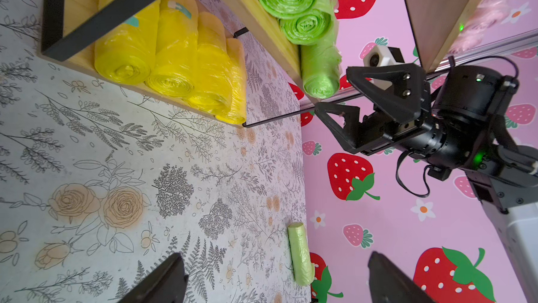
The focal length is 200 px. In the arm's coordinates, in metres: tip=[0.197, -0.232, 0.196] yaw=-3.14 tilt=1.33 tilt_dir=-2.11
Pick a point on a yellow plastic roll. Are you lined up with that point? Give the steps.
Yellow plastic roll: pixel (124, 57)
Going straight down, the gripper lands at: (74, 263)
Gap right in the picture ~ -0.050 m, after correcting for the viewing angle (in raw pixels, the point is right of the landing spot)
Gap up in the picture ~ 0.148 m
Picture right, in the arm's axes = (cos(yaw), sin(yaw)) = (cos(-3.14), sin(-3.14)) = (-1.000, -0.002)
Picture up, in the arm's axes = (-sin(yaw), cos(yaw)) = (0.002, -1.000)
Move = gap right * picture right + gap up * picture up = -0.050 * (-1.000, -0.002) + 0.148 * (0.002, -1.000) = (0.050, -0.148) m
Goal = tip + move = (0.197, -0.232) + (0.050, -0.148) = (0.247, -0.380) m
Length of the move = sqrt(0.050**2 + (-0.148)**2) = 0.156 m
Lined up (within 0.02 m)? 0.156 >= 0.02, so no
